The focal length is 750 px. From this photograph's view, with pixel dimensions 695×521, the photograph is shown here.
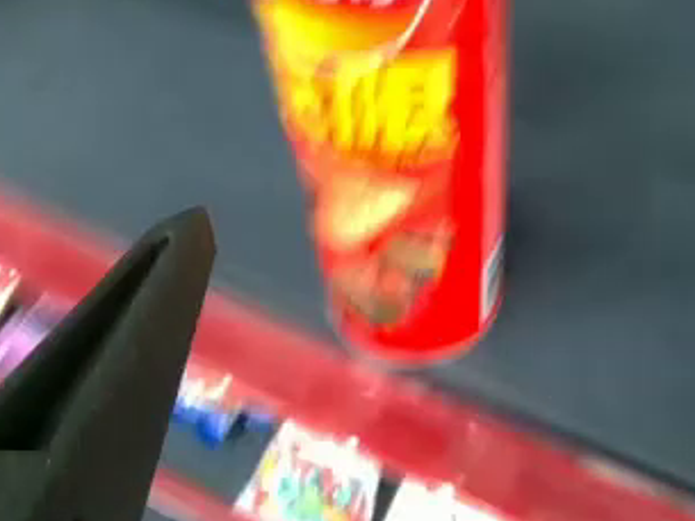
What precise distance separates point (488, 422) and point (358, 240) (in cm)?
10.1

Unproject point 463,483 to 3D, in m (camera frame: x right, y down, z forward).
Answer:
(0.041, 0.078, 0.258)

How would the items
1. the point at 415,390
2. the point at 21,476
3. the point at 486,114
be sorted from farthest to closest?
the point at 415,390, the point at 486,114, the point at 21,476

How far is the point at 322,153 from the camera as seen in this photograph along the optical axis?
160 mm

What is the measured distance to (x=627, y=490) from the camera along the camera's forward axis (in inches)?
8.98

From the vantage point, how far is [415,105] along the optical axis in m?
0.142

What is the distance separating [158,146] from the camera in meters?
0.353

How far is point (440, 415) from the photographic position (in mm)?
253

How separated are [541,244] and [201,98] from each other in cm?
18.0

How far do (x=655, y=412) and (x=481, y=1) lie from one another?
17.1cm

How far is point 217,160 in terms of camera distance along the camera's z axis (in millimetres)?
343

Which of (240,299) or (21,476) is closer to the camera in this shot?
(21,476)

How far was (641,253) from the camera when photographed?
288mm

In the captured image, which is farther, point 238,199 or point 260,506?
point 260,506

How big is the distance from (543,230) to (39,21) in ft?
0.976

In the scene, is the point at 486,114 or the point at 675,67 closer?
the point at 486,114

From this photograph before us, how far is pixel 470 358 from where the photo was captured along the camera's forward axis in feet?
0.872

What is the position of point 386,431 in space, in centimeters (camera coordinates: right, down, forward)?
(1.5, 6.1, 26.8)

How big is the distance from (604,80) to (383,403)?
0.200 m

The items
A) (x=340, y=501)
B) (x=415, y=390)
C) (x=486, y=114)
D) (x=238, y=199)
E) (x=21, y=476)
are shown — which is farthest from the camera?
(x=340, y=501)

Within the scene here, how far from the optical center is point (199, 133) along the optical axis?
1.169 ft

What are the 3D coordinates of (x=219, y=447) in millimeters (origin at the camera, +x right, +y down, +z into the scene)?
(-113, 171, 701)

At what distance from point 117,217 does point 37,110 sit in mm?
90
